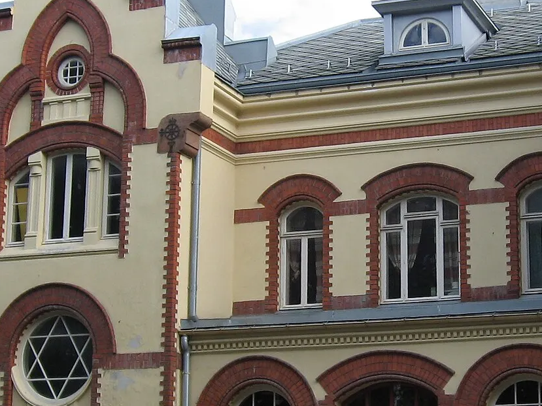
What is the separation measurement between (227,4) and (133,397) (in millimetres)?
9646

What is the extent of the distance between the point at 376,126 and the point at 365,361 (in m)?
4.17

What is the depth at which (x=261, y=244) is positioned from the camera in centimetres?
2352

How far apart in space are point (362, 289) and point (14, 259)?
5979 millimetres

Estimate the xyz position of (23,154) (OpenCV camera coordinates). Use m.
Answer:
(-4.23, -0.83, 24.13)

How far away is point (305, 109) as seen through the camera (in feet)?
77.1

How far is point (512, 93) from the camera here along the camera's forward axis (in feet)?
72.2

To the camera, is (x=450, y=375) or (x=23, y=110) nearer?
(x=450, y=375)

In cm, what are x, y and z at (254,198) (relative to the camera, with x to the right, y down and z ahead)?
(-27, -8, 2370)

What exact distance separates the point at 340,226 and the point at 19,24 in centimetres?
686

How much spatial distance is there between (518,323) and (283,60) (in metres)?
8.30

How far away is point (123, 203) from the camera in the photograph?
2293 centimetres

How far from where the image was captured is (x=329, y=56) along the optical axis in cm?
2573

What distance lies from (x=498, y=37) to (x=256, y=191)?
5.16 meters

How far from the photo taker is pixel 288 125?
2365 centimetres

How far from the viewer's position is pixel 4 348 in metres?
23.5

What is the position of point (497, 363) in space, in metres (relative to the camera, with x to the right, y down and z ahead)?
(3.36, 2.40, 20.23)

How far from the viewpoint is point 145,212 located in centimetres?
2267

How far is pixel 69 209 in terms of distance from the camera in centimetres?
2378
